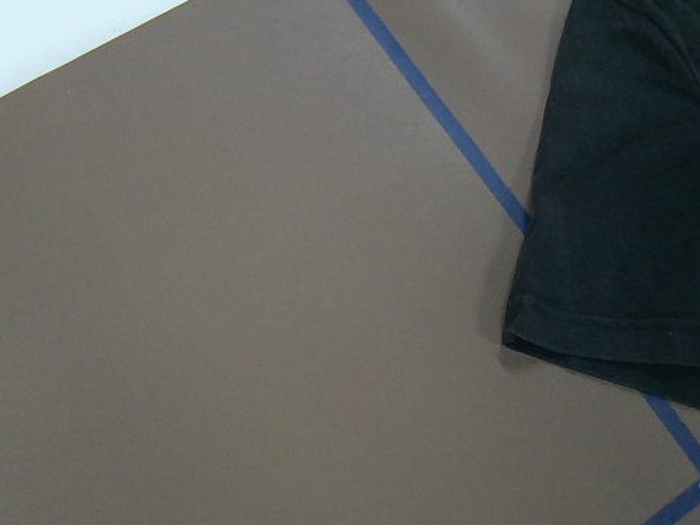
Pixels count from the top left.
[INFO] pixel column 511, row 386 distance from lens: 367 millimetres
[INFO] depth of pixel column 421, row 385: 364 millimetres
[INFO] direct distance pixel column 276, row 360–pixel column 53, row 472: 127 millimetres
[INFO] estimated 3D distance, pixel column 185, row 29 to pixel column 511, row 386: 286 millimetres
[INFO] distance from pixel column 272, row 39 to pixel column 421, row 385: 226 millimetres
[INFO] depth of pixel column 185, row 29: 416 millimetres
[INFO] pixel column 53, row 472 depth estimate: 342 millimetres
